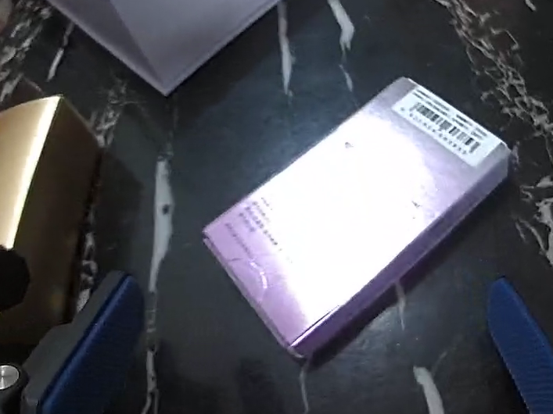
Operator: What's the span of the purple box at (358, 213) along its longest direction (cm)? Reply in plain English.
Robot: Roughly 9.0 centimetres at its longest.
Operator: What's the depth of the purple box at (358, 213) in this frame (cm)? Reply in plain English.
Robot: Looks like 14.1 centimetres.
